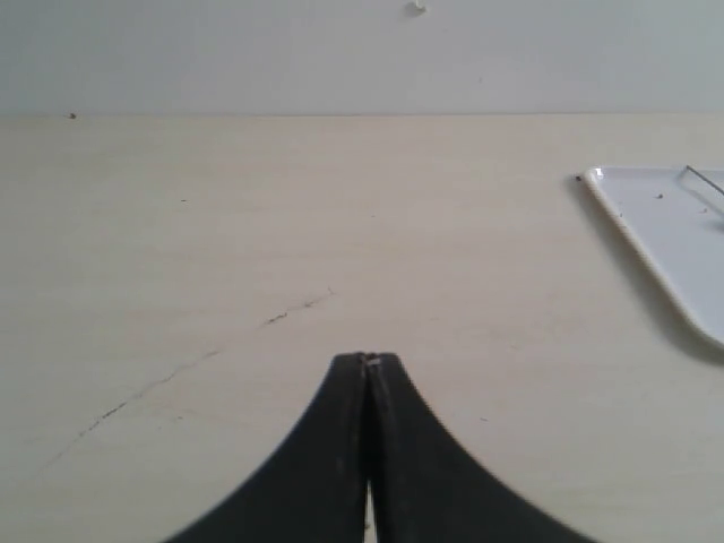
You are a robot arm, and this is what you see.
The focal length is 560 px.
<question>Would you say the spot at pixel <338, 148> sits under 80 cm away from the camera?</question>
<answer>yes</answer>
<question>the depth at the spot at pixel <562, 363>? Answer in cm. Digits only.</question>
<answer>35.8</answer>
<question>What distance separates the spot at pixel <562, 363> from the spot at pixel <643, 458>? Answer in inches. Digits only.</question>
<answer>2.8</answer>
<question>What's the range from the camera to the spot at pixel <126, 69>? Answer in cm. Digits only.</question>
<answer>61.9</answer>
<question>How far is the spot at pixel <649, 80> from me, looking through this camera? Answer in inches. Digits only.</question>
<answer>27.5</answer>
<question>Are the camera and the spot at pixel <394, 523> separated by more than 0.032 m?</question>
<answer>yes</answer>
